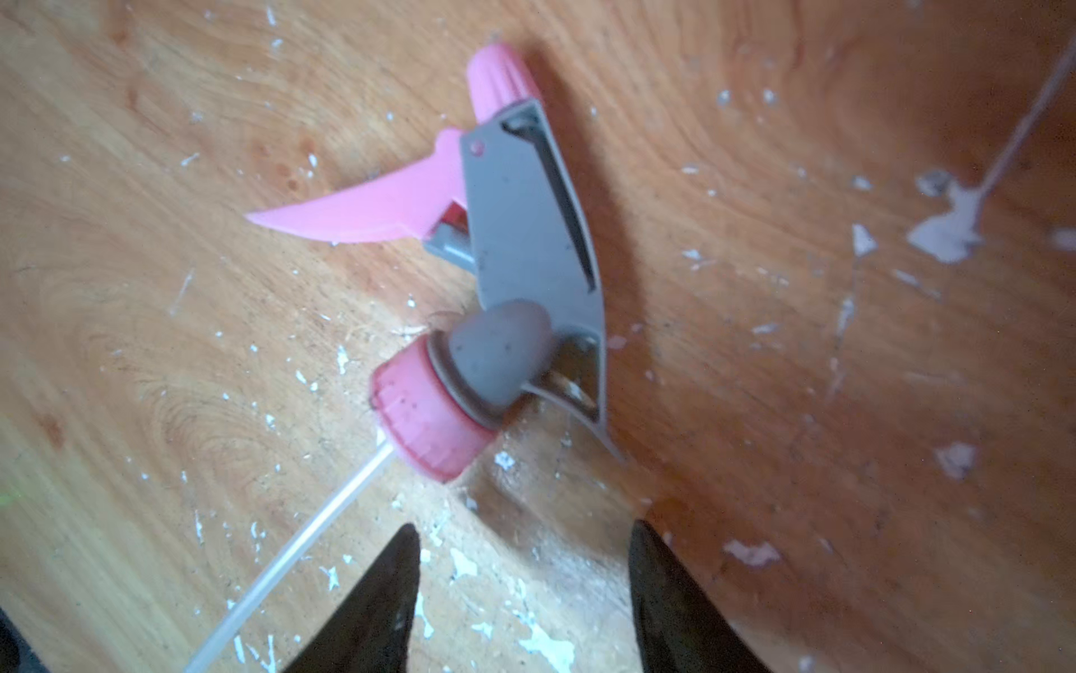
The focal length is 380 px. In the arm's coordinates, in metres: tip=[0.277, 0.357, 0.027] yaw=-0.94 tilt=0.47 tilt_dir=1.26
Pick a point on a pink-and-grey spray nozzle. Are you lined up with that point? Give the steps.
Pink-and-grey spray nozzle: at (524, 250)
Where the gripper would land: (539, 519)
Gap right in the image ≈ 0.000 m
Gap up in the image ≈ 0.068 m
Image right, in the arm's axes = (cos(yaw), sin(yaw)) = (cos(-0.94), sin(-0.94)) = (0.590, -0.808)
Image up, in the arm's axes = (-sin(yaw), cos(yaw)) = (0.808, 0.590)
Move = gap right · image right + gap up · image up = 0.000 · (0.590, -0.808) + 0.068 · (0.808, 0.590) = (0.055, 0.040) m
New position = tip + move = (0.277, 0.357) + (0.055, 0.040) = (0.332, 0.397) m
Distance to move = √(0.055² + 0.040²) = 0.068 m
Lined up (within 0.02 m)? 0.068 ≥ 0.02, so no
